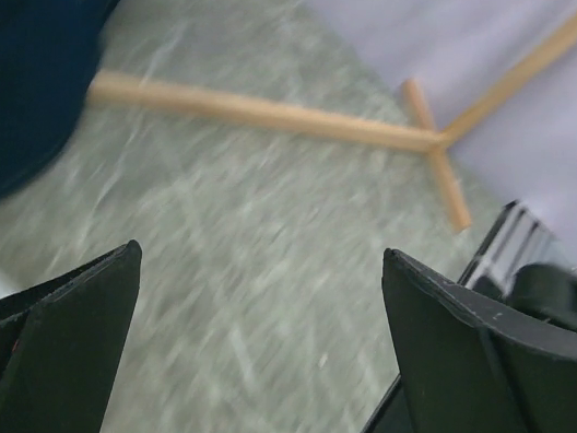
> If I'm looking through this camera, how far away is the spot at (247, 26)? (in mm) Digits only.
638
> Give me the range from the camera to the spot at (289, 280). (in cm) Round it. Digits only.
47
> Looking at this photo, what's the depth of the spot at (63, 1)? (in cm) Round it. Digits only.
30
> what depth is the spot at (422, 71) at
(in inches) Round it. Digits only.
27
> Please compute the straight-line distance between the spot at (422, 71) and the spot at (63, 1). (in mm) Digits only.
556
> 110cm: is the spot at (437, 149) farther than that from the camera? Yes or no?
No
